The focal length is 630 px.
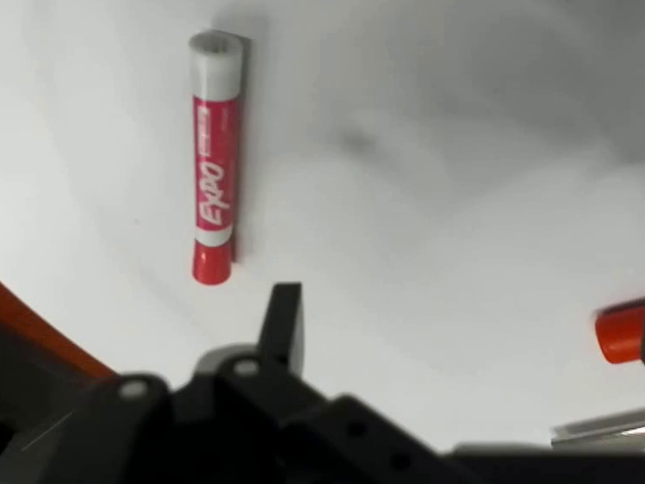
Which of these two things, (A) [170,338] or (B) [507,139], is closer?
(B) [507,139]

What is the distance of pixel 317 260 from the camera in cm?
29.3

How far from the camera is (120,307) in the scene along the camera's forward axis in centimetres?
34.6

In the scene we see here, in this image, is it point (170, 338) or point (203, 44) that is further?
point (170, 338)

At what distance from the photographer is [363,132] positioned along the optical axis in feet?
0.795

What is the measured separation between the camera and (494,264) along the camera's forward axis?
10.76 inches

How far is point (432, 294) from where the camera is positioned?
0.960ft

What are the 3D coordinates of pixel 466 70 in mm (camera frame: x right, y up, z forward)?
(50, 60, 217)

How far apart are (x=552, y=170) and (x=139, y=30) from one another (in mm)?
162

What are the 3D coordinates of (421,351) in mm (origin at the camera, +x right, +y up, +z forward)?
(51, -56, 321)

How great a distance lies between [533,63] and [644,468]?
0.155 metres

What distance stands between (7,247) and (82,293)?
0.043m

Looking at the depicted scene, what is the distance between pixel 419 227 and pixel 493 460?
17.9 cm

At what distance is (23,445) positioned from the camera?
75.53 inches

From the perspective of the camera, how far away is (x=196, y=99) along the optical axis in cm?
23.3

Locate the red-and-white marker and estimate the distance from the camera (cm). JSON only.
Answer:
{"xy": [213, 155], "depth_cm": 24.8}

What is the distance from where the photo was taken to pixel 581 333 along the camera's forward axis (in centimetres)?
29.1

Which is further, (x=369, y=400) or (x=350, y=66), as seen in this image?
(x=369, y=400)
